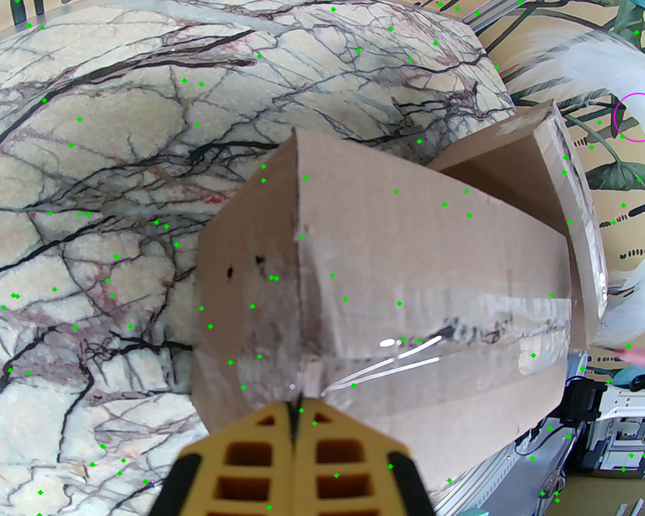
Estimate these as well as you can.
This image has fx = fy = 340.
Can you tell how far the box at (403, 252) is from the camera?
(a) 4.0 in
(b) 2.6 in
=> a
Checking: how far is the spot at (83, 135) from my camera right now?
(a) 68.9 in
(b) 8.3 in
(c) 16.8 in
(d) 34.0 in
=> b
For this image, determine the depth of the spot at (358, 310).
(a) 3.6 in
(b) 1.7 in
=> a
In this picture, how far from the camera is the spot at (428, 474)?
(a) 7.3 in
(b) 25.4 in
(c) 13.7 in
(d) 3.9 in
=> d
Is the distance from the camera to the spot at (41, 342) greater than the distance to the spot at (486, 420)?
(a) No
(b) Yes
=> b
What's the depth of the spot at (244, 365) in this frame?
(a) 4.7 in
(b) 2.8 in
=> a
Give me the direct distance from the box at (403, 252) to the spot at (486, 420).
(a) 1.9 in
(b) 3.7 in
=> b
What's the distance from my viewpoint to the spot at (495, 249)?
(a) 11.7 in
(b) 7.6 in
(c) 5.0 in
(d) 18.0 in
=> c
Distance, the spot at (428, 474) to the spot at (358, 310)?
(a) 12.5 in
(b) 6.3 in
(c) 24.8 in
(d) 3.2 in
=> d
